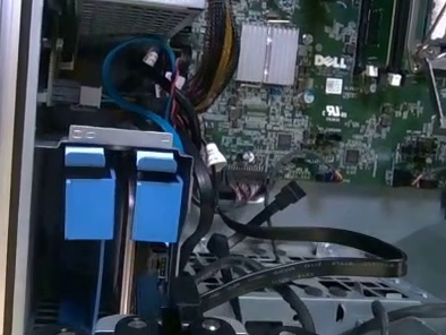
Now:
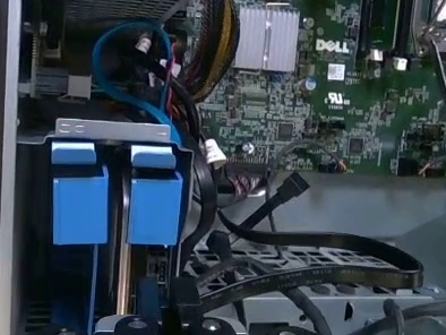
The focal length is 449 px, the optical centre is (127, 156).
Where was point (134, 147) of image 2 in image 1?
[139, 152]
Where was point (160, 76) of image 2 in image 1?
[165, 88]
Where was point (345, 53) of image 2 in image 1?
[343, 69]
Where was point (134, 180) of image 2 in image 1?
[138, 182]
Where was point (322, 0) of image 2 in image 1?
[320, 18]
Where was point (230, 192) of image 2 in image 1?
[230, 199]
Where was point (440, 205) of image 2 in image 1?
[434, 215]
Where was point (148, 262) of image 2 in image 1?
[150, 258]
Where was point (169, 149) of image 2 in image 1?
[171, 155]
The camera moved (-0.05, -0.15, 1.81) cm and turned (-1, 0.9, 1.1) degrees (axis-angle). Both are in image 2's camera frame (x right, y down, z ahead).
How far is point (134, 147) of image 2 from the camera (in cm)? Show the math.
Same point in image 1: (139, 152)
Lens distortion: small
With the camera's turn undone = (139, 152) rotated by (1, -0.9, -1.1) degrees = (132, 144)
Shift in y = 144 - 147 = -3 px, too small to triangulate
Estimated depth ≈ 17.2 cm
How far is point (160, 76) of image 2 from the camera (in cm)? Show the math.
Same point in image 1: (165, 88)
Lens distortion: small
With the camera's turn undone = (165, 88) rotated by (1, -0.9, -1.1) degrees = (157, 79)
Shift in x = 157 - 160 = -3 px, too small to triangulate
Estimated depth ≈ 23.0 cm
